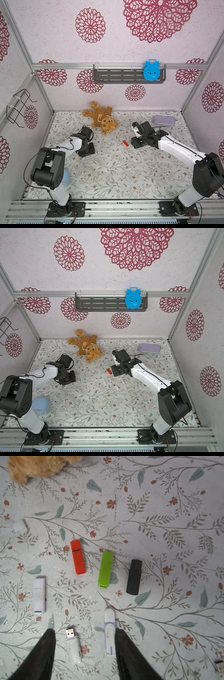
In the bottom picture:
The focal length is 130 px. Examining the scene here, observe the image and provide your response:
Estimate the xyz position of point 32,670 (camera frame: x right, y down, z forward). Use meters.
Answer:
(-0.038, 0.047, 0.054)

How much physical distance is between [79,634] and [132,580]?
12.2 cm

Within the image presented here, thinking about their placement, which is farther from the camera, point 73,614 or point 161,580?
point 161,580

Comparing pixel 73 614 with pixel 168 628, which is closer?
pixel 73 614

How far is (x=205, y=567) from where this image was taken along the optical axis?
246 mm

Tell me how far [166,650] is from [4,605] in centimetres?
28.2

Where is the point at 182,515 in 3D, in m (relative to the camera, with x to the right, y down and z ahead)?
(0.117, -0.085, 0.248)

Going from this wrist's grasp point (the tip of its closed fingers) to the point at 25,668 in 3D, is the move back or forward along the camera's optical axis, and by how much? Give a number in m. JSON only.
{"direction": "back", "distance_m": 0.040}

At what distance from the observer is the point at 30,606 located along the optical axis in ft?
0.637

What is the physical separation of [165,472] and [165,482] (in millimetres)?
18

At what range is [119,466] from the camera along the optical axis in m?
0.239

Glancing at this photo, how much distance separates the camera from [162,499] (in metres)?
0.245

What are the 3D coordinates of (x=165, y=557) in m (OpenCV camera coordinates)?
(0.087, -0.017, 0.237)

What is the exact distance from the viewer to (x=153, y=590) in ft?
0.753

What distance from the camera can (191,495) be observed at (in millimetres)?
254

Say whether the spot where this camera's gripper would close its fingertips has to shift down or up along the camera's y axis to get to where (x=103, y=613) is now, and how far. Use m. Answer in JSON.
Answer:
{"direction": "down", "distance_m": 0.022}

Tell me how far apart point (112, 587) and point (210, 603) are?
158 mm

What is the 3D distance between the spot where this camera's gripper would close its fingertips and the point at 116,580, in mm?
133

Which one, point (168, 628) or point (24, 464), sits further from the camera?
point (168, 628)

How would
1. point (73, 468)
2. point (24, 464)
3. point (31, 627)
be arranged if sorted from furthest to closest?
1. point (73, 468)
2. point (31, 627)
3. point (24, 464)

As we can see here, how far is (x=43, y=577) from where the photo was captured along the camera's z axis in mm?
201

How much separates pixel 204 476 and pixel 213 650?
0.895 feet

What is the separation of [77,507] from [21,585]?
0.545 ft

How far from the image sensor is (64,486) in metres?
0.219

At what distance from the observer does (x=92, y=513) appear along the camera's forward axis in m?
0.224

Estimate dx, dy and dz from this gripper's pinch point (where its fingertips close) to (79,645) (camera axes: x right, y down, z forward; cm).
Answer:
(-3.4, 6.9, 10.5)

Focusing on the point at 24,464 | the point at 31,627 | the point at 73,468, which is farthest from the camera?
the point at 73,468
